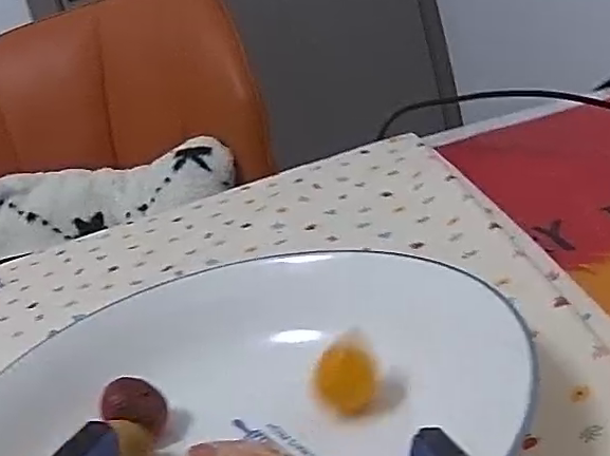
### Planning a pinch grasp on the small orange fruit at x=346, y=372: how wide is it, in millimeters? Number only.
25

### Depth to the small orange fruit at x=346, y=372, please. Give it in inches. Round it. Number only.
11

